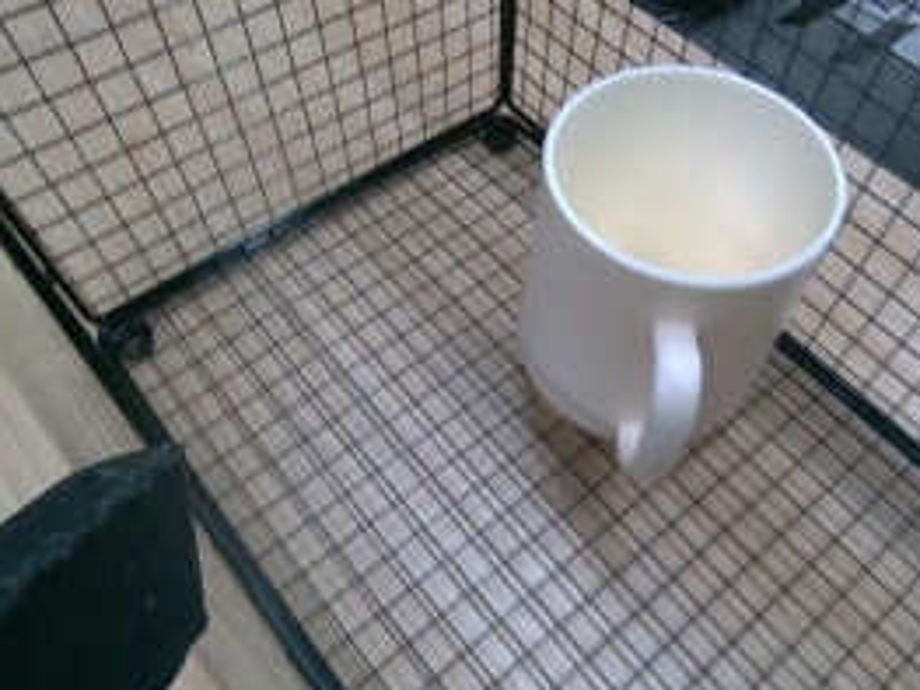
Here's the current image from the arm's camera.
- Suppose the lens faces south horizontally: is the basket seen at x=606, y=656 more to the west or east of the image centre?
Options: east | west
- west
- Suppose the image is mirrored so that its left and right trade places. Is the mug handle then on the left or right side?
Options: right | left
- left
